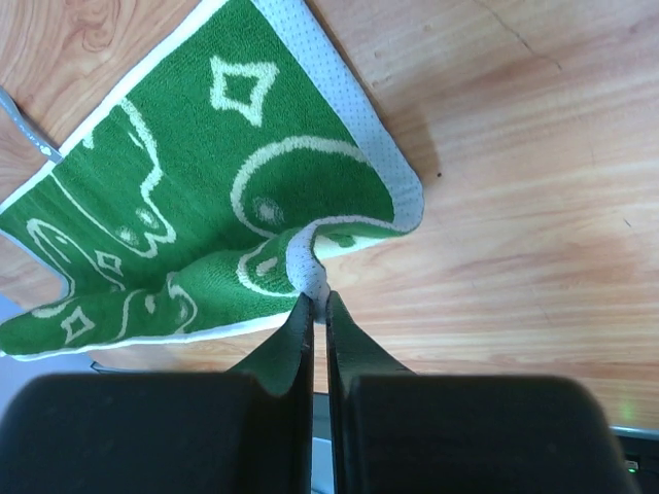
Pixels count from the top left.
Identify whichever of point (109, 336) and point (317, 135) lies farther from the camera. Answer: Point (109, 336)
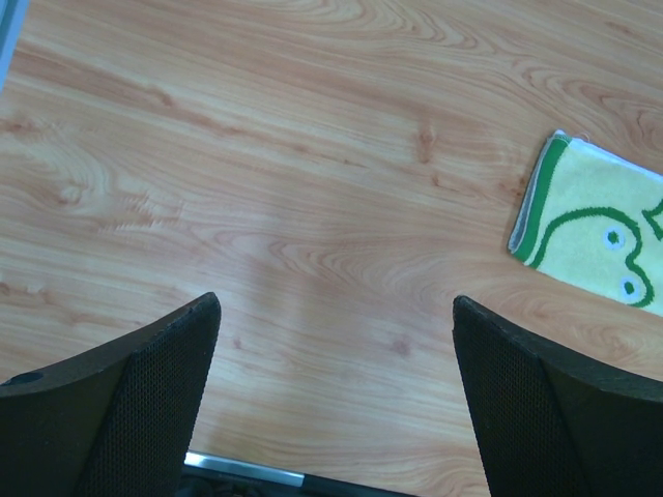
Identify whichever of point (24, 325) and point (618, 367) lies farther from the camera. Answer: Point (618, 367)
